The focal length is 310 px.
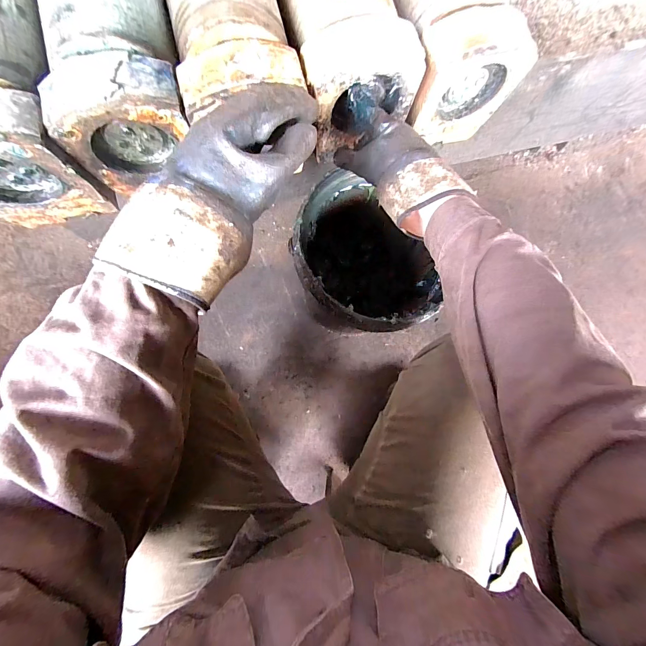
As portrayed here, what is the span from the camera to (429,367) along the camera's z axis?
37.7 cm

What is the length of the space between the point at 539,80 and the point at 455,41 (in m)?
0.366

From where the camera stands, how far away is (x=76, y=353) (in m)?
0.224

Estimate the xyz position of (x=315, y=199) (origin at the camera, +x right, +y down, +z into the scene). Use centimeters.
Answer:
(-1.4, -21.6, 54.0)

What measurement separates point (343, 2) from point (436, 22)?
135 millimetres

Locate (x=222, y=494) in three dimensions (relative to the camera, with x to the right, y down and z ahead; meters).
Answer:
(-0.111, 0.189, 0.340)

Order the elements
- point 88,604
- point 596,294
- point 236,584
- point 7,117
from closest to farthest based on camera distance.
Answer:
point 88,604
point 236,584
point 7,117
point 596,294

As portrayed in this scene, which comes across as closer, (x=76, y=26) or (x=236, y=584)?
(x=236, y=584)

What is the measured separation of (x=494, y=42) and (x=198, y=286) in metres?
0.498

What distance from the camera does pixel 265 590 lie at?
232 millimetres

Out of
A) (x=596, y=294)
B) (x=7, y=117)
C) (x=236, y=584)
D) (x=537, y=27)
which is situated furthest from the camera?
(x=596, y=294)

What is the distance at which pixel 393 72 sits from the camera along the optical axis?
16.24 inches

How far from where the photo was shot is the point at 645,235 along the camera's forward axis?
0.976 meters

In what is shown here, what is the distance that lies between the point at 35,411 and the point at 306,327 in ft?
2.098

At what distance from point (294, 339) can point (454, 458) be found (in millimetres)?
543

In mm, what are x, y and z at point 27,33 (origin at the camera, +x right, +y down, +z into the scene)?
(-367, -359, 383)

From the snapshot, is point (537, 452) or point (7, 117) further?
point (7, 117)

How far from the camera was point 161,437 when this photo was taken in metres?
0.256

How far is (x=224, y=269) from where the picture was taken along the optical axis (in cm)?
23.7

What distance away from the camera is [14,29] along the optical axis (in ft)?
1.226

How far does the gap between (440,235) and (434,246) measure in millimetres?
16

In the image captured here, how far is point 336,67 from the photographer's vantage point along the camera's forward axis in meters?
0.392

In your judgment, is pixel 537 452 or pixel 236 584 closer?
pixel 537 452
